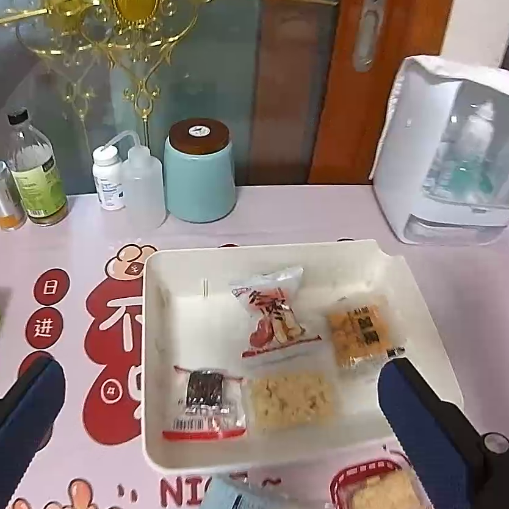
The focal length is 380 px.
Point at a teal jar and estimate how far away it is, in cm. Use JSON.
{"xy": [199, 174], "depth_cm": 51.7}
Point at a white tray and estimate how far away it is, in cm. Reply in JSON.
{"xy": [404, 305], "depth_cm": 42.0}
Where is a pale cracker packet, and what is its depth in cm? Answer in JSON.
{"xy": [290, 400], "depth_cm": 36.9}
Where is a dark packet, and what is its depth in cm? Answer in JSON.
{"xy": [205, 400], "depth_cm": 38.2}
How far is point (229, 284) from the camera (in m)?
0.475
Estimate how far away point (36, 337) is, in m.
0.440
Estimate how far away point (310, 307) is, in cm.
47.4
